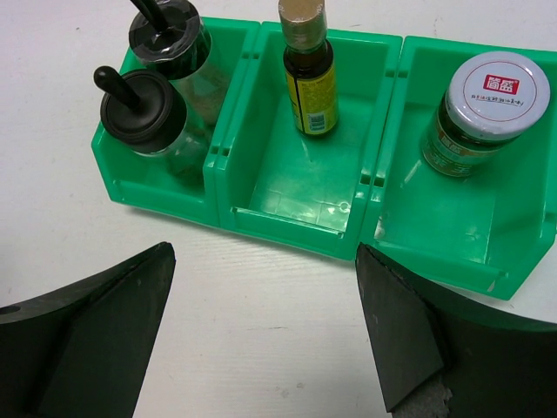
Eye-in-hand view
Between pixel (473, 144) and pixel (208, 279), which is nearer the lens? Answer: Pixel (473, 144)
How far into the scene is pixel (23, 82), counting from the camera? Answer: 43.1 centimetres
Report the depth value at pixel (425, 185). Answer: 31.3 centimetres
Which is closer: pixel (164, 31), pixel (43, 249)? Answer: Pixel (164, 31)
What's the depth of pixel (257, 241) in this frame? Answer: 33.2 centimetres
